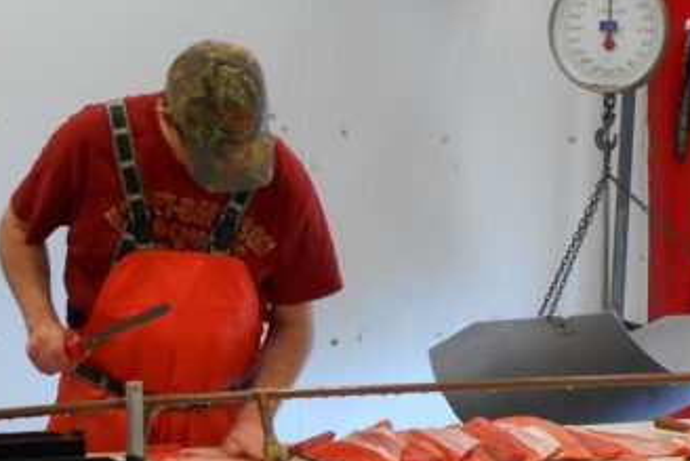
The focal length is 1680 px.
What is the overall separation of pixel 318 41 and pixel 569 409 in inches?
54.8

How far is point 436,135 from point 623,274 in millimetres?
771

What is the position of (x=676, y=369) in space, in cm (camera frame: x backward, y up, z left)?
(-476, -39, -93)

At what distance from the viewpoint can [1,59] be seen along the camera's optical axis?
14.8 feet

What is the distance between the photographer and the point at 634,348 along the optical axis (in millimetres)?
4489

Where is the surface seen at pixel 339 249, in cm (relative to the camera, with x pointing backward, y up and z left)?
(-518, -6, 2)

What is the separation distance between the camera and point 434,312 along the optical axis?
5415 millimetres

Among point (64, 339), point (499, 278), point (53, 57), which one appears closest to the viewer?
point (64, 339)

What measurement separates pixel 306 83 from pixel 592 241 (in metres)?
1.26

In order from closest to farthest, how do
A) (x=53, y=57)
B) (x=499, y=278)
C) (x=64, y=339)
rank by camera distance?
(x=64, y=339)
(x=53, y=57)
(x=499, y=278)

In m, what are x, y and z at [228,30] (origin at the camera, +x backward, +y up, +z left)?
(-4.87, 0.58, 0.34)

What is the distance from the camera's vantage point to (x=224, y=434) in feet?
10.6

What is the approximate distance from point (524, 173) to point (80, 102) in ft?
5.33

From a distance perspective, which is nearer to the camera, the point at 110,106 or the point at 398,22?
the point at 110,106

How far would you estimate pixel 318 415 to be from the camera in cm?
519

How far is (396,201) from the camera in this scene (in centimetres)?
528

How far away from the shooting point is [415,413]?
5.42 m

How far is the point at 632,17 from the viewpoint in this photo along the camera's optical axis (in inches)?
197

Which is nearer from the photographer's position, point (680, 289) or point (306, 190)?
point (306, 190)

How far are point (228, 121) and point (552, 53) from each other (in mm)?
2486

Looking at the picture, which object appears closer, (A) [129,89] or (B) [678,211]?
(A) [129,89]

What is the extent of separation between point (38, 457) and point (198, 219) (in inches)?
40.6

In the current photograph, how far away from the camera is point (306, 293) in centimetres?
343
